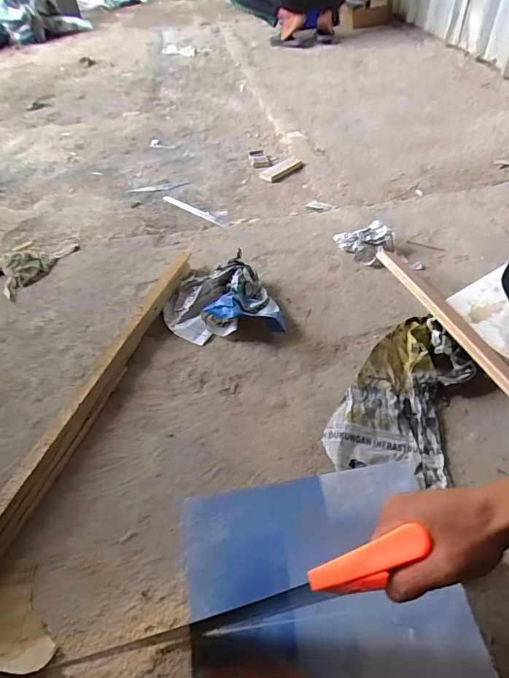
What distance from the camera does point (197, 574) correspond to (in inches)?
17.67

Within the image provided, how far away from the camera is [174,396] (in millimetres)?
735

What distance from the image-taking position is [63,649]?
495mm

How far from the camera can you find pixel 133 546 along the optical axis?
568 mm

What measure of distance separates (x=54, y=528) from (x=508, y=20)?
2.599 metres

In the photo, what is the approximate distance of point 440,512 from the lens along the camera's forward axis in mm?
312

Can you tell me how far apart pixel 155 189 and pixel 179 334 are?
683 mm

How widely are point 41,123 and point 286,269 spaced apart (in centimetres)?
138.3

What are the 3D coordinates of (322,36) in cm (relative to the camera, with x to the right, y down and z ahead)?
(37.8, -167.8, 234.4)

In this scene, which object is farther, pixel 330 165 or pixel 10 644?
pixel 330 165

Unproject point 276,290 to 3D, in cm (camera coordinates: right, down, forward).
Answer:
(4.6, -10.4, 90.3)

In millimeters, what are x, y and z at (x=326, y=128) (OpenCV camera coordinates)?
(262, -767, 1540)

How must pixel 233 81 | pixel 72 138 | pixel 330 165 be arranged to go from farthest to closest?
pixel 233 81 → pixel 72 138 → pixel 330 165

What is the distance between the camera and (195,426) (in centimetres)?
69.3

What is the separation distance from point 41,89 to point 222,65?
85.7cm

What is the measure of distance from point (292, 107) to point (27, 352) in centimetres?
136.6

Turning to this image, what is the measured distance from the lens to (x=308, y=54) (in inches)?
87.60

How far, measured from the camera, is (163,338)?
2.735 feet

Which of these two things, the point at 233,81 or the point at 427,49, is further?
the point at 427,49

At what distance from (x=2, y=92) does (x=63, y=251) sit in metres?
1.482

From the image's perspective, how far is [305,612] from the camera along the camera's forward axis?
422mm

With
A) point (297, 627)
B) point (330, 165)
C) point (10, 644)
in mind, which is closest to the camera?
point (297, 627)

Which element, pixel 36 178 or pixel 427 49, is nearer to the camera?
pixel 36 178
